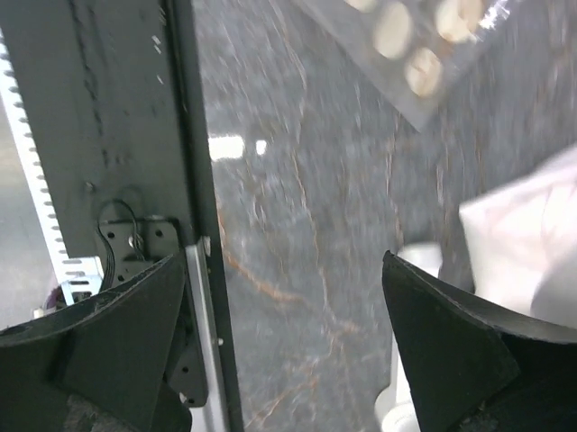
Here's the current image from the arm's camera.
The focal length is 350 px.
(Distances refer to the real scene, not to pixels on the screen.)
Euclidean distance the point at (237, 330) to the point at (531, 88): 30.5 cm
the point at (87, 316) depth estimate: 8.5 cm
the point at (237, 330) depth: 32.6 cm
